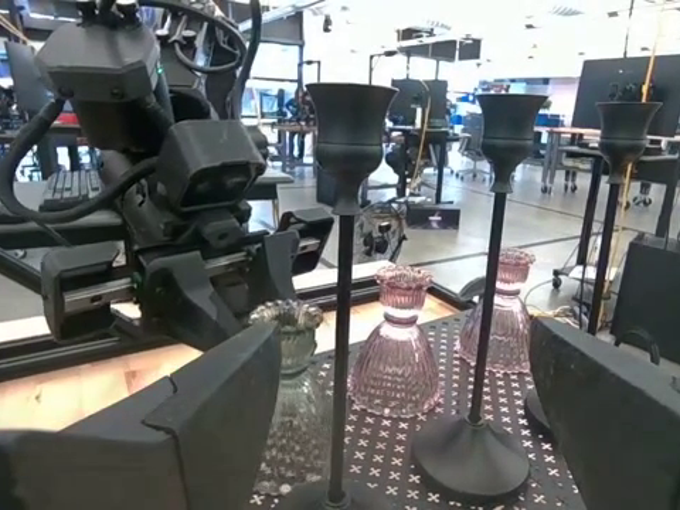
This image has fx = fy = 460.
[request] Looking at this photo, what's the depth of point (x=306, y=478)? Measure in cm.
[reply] around 25 centimetres
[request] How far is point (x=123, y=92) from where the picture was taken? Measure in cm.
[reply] around 27 centimetres
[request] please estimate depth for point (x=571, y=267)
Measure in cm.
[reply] around 324 centimetres
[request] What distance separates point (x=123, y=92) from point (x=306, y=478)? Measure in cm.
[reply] around 24 centimetres
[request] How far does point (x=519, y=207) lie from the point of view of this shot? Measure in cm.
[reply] around 533 centimetres
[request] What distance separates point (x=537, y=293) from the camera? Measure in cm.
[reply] around 302 centimetres
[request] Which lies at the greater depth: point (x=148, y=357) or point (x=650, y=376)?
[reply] point (x=148, y=357)
